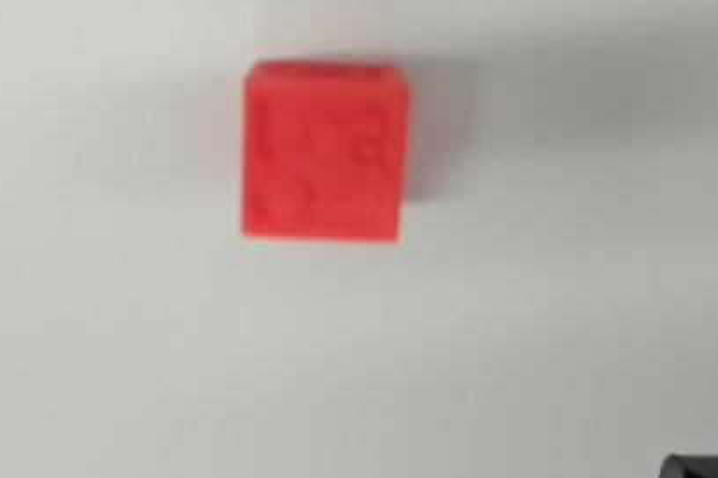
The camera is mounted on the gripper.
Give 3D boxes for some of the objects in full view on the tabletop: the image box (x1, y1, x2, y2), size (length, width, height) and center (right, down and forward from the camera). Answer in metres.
- red block: [242, 61, 408, 240]; [0.055, 0.052, 0.056]; [-0.012, -0.035, 0.316] m

